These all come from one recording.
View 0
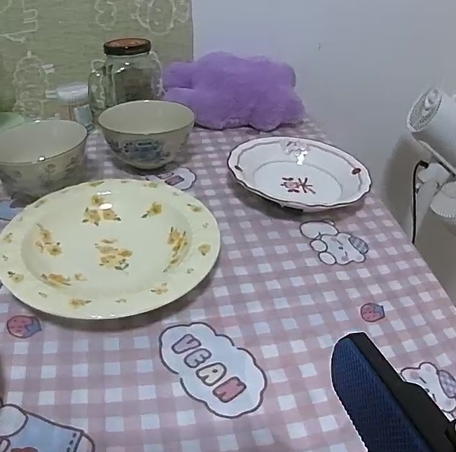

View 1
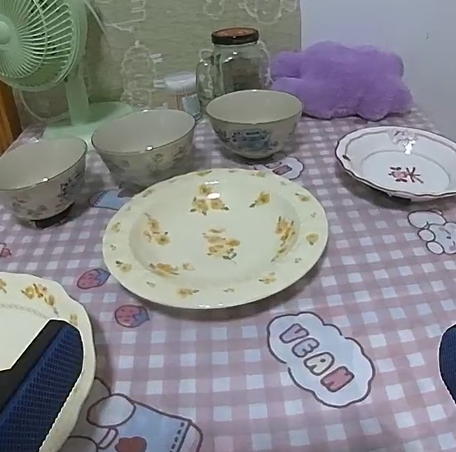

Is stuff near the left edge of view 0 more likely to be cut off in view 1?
no

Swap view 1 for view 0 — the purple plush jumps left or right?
left

